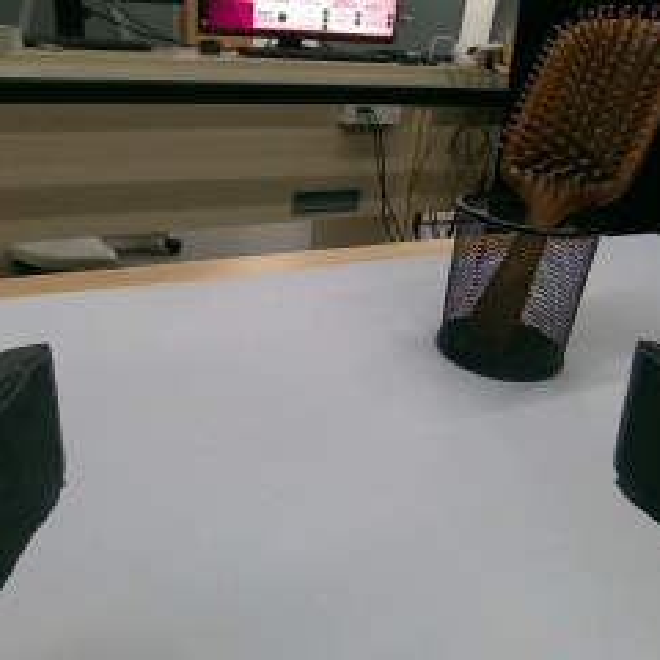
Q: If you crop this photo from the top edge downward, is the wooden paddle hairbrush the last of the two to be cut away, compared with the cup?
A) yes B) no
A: B
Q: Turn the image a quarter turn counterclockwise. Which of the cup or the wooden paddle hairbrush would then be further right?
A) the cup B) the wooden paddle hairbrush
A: A
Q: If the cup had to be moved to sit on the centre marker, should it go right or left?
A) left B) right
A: A
